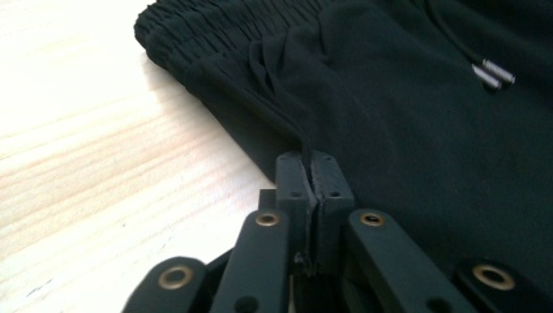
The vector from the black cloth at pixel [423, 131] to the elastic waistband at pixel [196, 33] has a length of 0.13 m.
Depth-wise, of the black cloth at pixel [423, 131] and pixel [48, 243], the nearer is pixel [48, 243].
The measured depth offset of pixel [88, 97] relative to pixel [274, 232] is 0.07 m.
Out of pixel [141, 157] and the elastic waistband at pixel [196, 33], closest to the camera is pixel [141, 157].
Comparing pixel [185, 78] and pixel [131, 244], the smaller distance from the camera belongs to pixel [131, 244].
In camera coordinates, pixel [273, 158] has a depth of 0.12 m.
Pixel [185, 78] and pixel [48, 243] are 0.08 m apart.
